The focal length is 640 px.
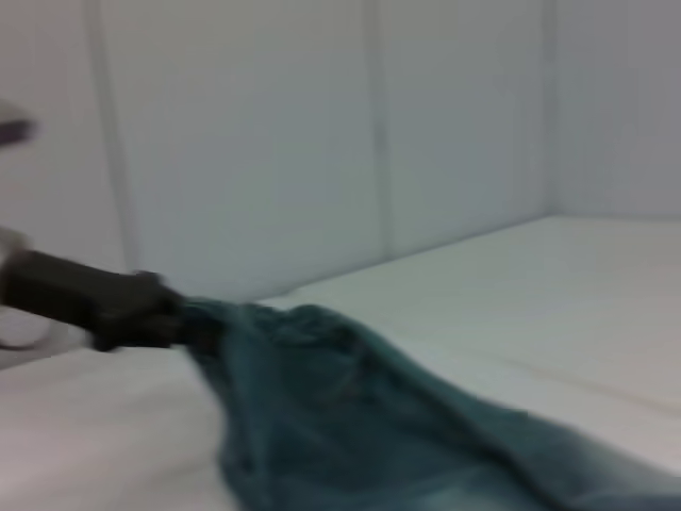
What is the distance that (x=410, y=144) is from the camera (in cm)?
97.2

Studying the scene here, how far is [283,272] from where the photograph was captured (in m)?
0.900

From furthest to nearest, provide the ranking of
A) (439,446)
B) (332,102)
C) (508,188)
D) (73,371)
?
1. (508,188)
2. (332,102)
3. (73,371)
4. (439,446)

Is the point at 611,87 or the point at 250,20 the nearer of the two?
the point at 250,20

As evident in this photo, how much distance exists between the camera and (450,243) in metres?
1.064

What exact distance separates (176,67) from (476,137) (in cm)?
49.3

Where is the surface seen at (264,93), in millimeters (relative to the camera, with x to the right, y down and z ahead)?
(-107, -211, 831)

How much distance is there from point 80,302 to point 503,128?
0.795m

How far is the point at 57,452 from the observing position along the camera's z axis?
505 mm

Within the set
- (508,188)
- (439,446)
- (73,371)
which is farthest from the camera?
(508,188)

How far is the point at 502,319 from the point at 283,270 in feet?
1.106

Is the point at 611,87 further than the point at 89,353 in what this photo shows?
Yes

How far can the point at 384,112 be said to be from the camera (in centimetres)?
93.5

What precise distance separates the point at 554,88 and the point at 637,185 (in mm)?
214

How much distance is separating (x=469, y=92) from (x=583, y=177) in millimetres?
255

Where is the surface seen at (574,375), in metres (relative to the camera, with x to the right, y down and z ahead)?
(0.183, 0.096, 0.526)

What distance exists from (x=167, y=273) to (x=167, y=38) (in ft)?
0.919

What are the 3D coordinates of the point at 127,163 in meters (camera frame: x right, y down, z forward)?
(-0.258, -0.110, 0.760)

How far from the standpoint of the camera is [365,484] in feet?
1.296

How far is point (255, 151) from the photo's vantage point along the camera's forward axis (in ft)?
2.760

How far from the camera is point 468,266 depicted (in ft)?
3.059

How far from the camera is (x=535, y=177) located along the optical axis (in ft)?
3.713

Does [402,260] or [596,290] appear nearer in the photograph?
[596,290]
